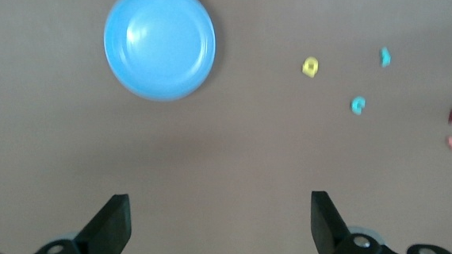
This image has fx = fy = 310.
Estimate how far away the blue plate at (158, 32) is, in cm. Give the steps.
Actual span ≈ 19.7 cm
Edges: (104, 42), (215, 42)
Span in the image = 215 - 104 = 111 px
Distance = focal length * actual span / span in the image = 310 * 19.7 / 111 = 55.0 cm
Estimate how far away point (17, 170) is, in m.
0.61
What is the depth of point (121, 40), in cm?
55.5
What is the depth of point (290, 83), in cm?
56.8
